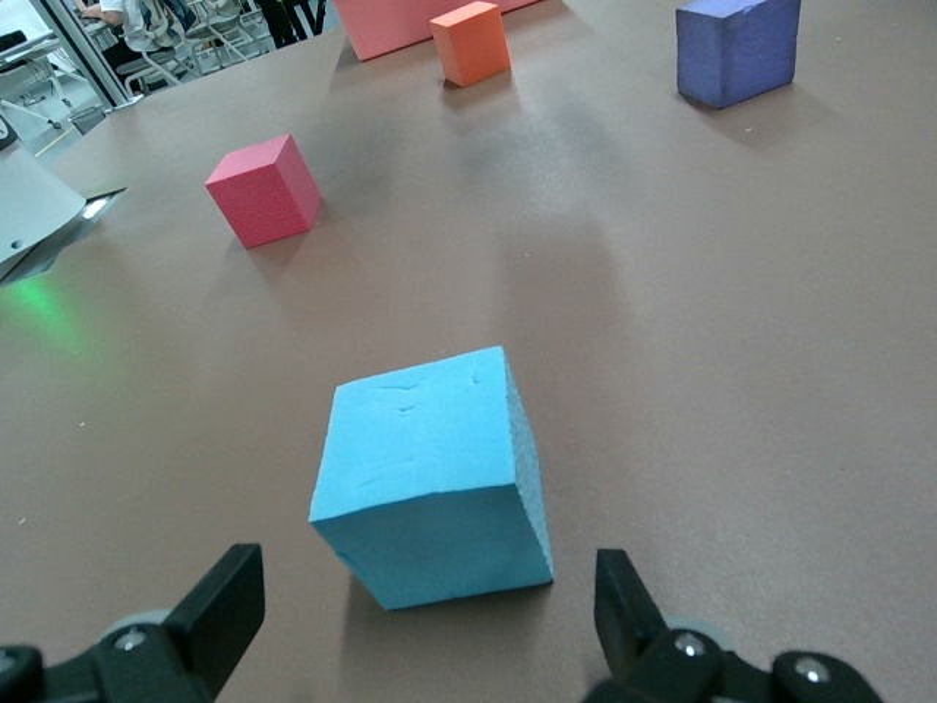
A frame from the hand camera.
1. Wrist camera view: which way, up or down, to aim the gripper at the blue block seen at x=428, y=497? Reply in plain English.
To point straight at the blue block seen at x=428, y=497, the robot's hand shifts in its camera picture up.
